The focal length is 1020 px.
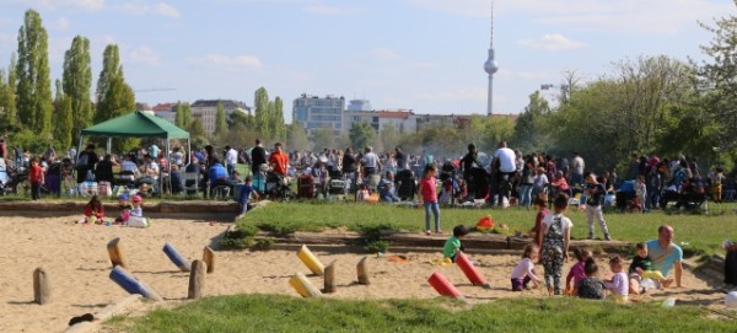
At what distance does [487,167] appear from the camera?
27.9 m

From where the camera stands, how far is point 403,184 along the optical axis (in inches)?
1105

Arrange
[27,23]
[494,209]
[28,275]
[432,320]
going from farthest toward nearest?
[27,23], [494,209], [28,275], [432,320]

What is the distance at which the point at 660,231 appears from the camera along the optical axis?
15883mm

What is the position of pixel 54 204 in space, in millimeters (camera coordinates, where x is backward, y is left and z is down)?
(-25641, 7874, 955)

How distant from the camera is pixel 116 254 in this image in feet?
56.3

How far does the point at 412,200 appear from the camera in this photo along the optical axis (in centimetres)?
2752

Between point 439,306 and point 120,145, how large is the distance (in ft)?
183

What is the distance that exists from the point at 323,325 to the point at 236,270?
6.47m

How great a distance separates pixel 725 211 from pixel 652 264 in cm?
1075

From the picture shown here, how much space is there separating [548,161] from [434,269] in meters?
12.8

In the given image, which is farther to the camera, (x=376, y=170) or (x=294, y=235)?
(x=376, y=170)

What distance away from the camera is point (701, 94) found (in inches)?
1326

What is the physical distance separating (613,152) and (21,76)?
4101cm

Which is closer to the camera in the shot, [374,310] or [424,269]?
[374,310]

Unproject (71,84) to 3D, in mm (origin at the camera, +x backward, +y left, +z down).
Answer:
(-77188, 22404, -6216)

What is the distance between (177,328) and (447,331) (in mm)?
2812

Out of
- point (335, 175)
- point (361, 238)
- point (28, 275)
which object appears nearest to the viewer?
point (28, 275)

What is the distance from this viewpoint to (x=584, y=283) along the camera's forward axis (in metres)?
13.5

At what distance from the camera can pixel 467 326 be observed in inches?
428

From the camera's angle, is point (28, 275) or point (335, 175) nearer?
point (28, 275)

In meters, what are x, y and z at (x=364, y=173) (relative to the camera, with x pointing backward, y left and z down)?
(-30.11, 0.13, 0.22)

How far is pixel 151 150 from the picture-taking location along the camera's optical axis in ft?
134
